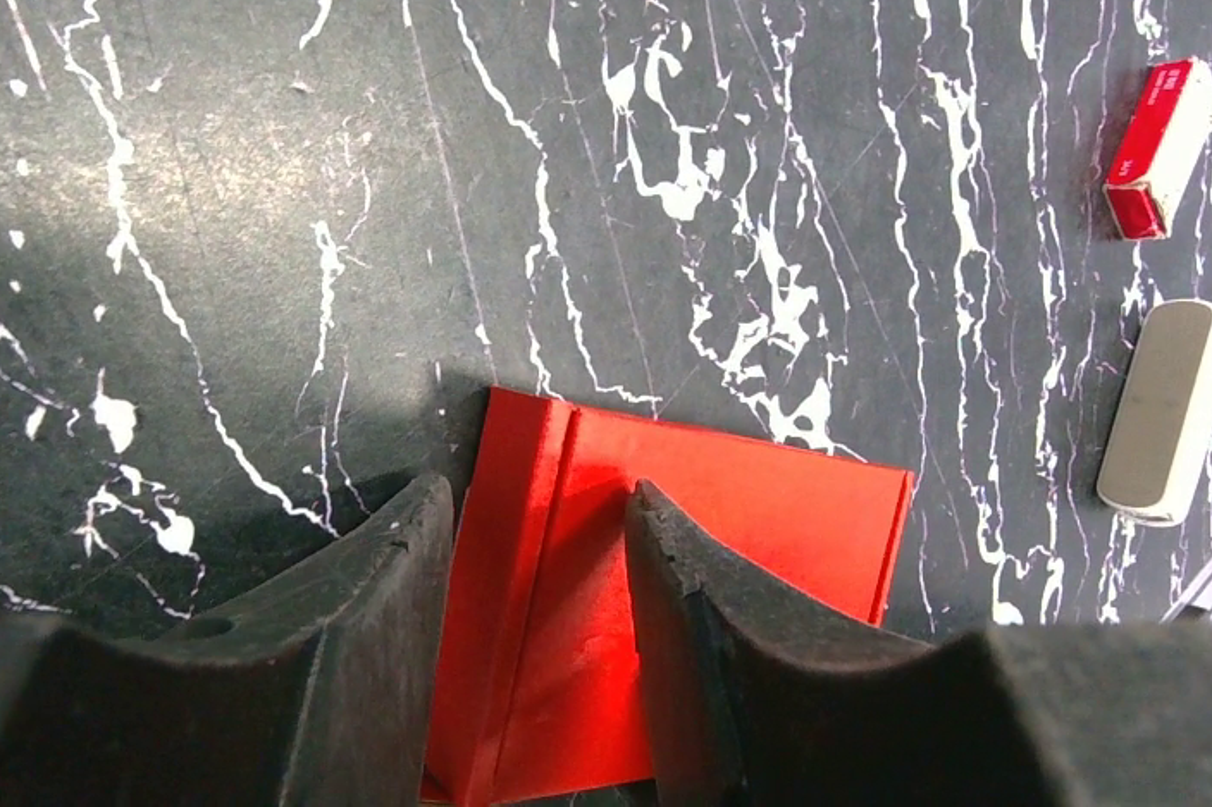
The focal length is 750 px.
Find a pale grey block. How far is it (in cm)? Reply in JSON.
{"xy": [1168, 412], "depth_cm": 34.0}
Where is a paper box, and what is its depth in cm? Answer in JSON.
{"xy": [742, 515], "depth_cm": 17.4}
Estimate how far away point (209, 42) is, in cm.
12.1
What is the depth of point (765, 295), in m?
0.20
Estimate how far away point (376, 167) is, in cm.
13.9
